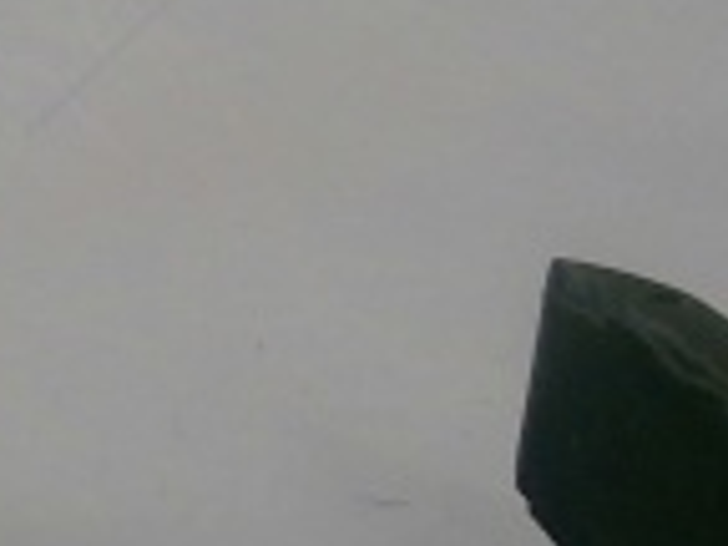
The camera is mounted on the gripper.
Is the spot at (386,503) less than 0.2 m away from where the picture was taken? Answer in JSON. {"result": true}
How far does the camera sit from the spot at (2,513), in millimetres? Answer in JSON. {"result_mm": 159}
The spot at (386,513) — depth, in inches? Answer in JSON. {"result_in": 6}
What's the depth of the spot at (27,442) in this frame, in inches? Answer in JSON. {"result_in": 7}
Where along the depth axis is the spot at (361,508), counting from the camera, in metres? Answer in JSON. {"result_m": 0.16}
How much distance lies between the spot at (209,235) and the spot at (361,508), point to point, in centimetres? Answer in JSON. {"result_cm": 7}
